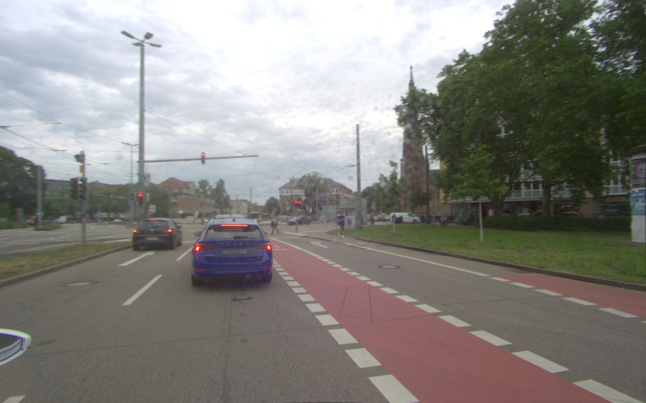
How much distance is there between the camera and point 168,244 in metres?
15.3

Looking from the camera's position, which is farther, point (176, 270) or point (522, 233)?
point (522, 233)

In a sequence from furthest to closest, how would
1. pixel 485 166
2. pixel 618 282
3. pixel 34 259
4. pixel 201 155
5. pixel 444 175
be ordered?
pixel 444 175 → pixel 201 155 → pixel 485 166 → pixel 34 259 → pixel 618 282

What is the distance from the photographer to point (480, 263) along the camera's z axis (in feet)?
36.0

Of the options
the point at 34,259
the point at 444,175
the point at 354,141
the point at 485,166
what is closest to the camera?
the point at 34,259

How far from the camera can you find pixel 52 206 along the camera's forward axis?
63.3 meters

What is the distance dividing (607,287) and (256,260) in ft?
24.9

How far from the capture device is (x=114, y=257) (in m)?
12.1

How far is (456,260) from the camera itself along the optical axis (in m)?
11.8

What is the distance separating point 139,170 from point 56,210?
67.8m

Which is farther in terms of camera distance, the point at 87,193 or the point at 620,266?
the point at 87,193

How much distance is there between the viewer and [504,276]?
27.9ft

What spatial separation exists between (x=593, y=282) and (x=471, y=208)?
158 ft

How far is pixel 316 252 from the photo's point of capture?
14.1 meters

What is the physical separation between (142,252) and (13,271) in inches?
212

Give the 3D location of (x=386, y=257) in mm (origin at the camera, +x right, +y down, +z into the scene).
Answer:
(2416, 1818, 12628)

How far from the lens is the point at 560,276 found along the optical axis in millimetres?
8536

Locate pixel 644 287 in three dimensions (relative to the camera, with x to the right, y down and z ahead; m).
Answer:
(6.72, 1.62, 6.90)

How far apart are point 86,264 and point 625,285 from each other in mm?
14256

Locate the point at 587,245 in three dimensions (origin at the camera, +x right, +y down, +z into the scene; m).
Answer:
(12.46, 1.73, 15.55)

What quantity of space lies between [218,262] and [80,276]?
430 centimetres

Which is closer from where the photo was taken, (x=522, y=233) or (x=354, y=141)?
(x=522, y=233)

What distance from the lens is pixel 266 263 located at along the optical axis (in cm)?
683
